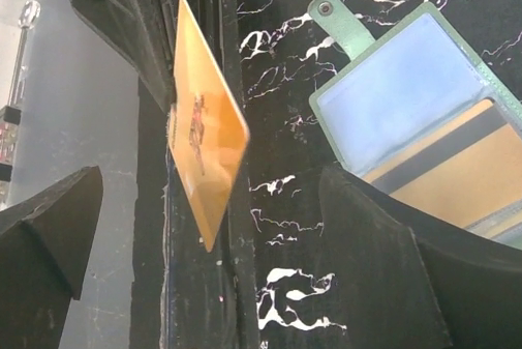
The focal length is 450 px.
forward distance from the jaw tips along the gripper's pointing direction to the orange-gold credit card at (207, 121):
0.4 in
